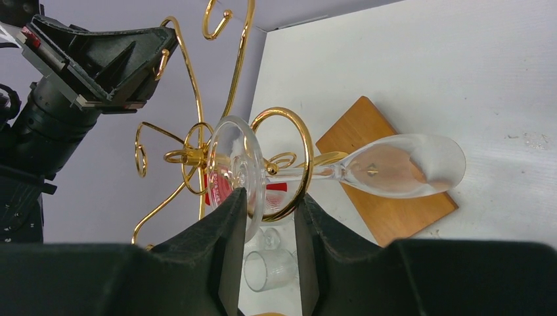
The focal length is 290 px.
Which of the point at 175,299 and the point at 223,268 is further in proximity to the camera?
the point at 223,268

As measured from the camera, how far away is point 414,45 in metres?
0.444

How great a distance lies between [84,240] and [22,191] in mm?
375

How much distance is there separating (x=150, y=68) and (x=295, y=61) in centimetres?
44.5

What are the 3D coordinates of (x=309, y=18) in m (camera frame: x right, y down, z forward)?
(0.073, -0.312, 0.637)

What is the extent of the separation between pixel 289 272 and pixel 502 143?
37.3cm

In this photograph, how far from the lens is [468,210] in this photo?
0.360m

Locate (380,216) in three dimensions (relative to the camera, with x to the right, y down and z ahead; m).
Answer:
(0.157, 0.088, 0.429)

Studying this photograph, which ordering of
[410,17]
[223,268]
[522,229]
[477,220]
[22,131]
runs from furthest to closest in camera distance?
1. [410,17]
2. [477,220]
3. [522,229]
4. [22,131]
5. [223,268]

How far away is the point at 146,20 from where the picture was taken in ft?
1.943

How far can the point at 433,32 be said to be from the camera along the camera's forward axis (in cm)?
42.3

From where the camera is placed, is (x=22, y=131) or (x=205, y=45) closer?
(x=22, y=131)

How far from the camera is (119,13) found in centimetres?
56.1

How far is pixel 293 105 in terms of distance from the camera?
0.646m

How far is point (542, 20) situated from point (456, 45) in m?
0.088

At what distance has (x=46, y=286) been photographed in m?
0.030

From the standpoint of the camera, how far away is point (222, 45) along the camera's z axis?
0.705 metres

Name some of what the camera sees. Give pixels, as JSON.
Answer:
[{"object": "clear wine glass", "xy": [407, 165]}]
